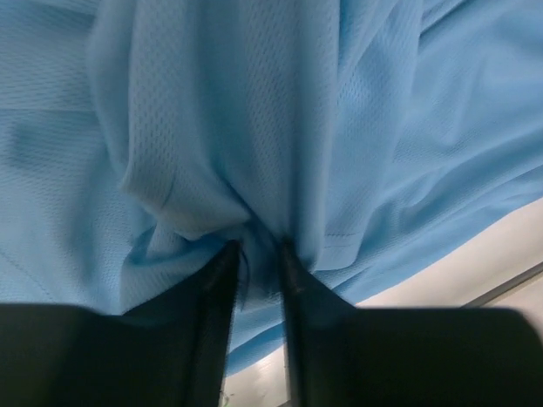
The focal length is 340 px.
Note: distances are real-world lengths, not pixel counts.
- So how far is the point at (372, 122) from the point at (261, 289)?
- 8.4 centimetres.
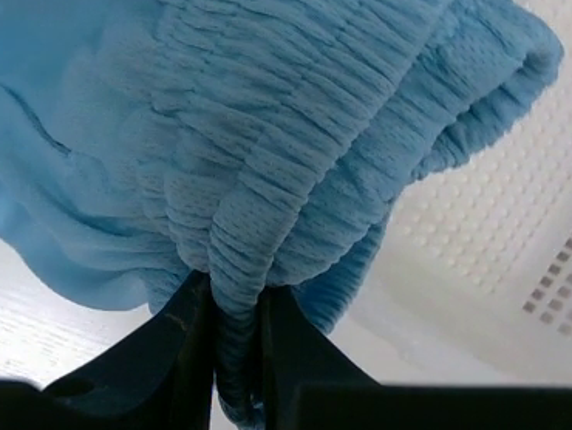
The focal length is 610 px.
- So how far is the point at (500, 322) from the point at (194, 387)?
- 39.8 centimetres.
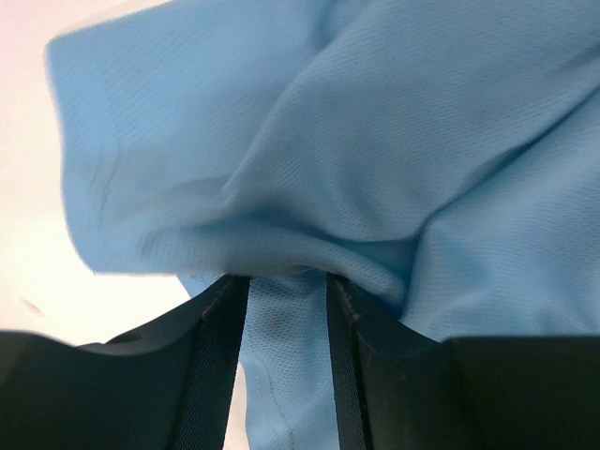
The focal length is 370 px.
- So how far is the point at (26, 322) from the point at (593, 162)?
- 24.2 centimetres.
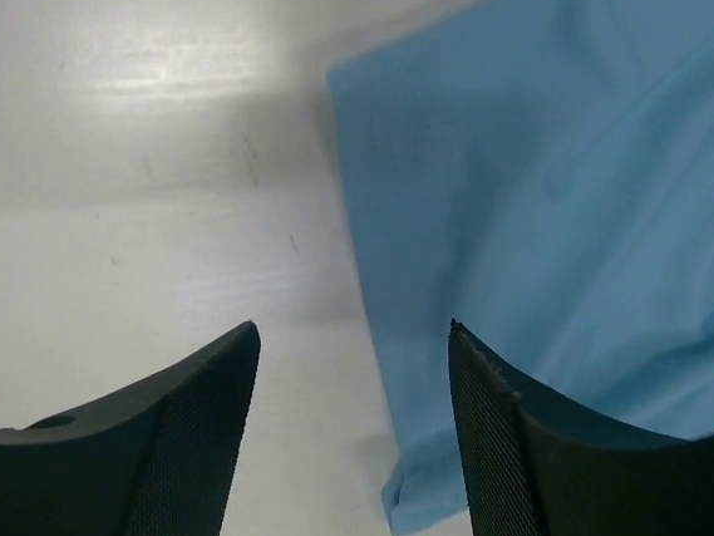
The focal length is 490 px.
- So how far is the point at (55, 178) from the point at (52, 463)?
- 16.5 centimetres.
